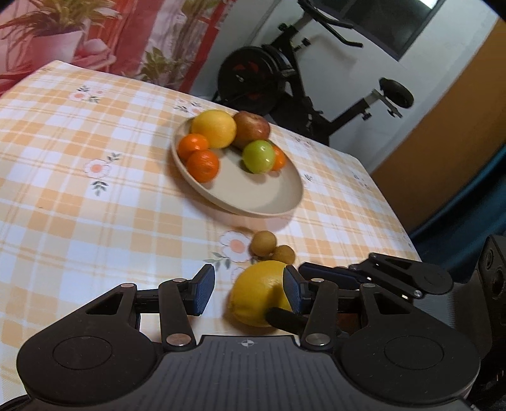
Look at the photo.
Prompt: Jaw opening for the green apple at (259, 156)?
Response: 1.8 inches.

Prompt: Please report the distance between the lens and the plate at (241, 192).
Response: 11.9 inches.

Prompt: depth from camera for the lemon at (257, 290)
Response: 6.7 inches.

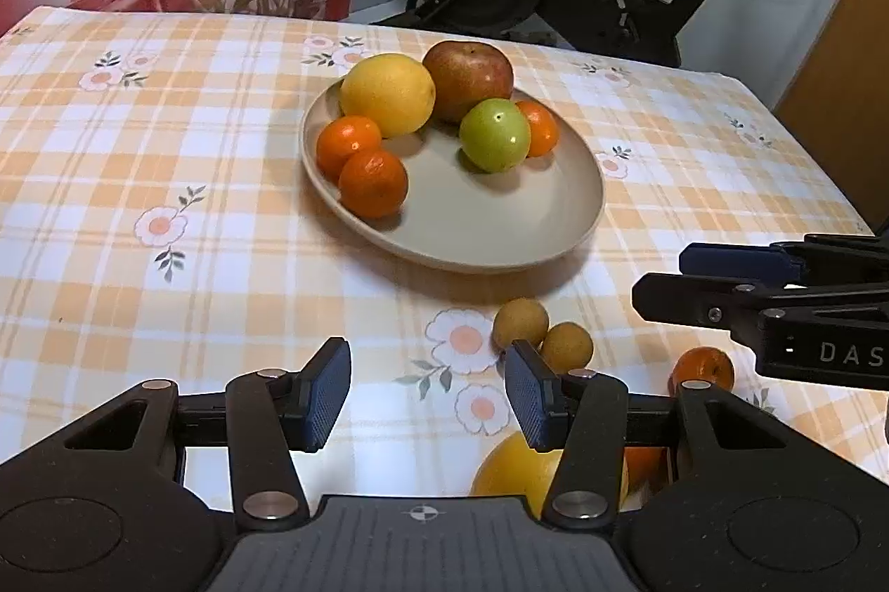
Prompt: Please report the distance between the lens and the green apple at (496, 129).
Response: 12.7 inches.

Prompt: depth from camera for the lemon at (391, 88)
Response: 12.5 inches.

